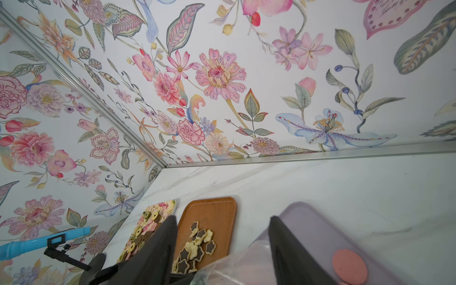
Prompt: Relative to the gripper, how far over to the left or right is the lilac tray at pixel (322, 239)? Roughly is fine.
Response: 2 inches right

